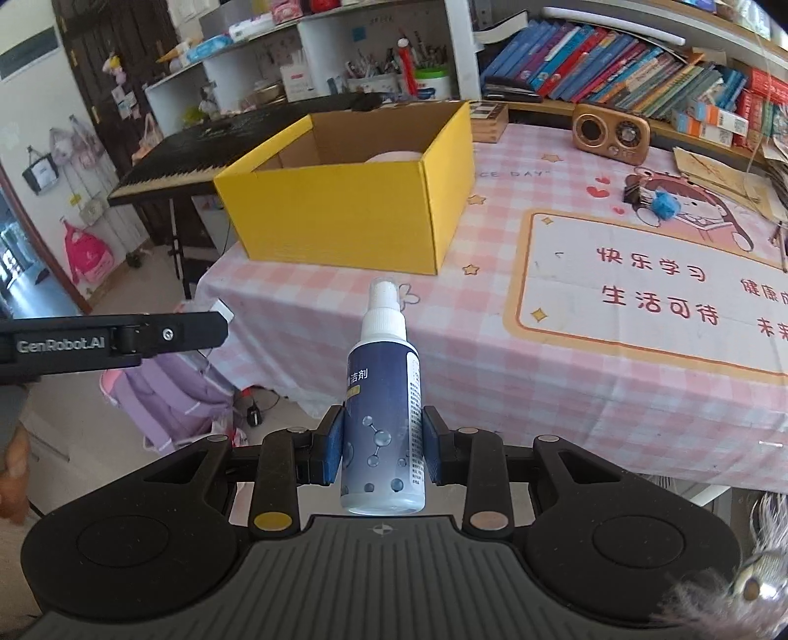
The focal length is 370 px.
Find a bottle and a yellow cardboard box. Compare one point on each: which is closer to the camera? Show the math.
Bottle: pixel (381, 447), depth ≈ 11.5 cm
Yellow cardboard box: pixel (302, 198), depth ≈ 33.0 cm
Compare the depths: 11.5 < 33.0
Answer: bottle
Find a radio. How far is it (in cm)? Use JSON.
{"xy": [614, 134], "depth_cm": 44.6}
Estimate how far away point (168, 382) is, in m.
0.903
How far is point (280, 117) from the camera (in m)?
0.774
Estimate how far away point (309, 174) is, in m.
0.305
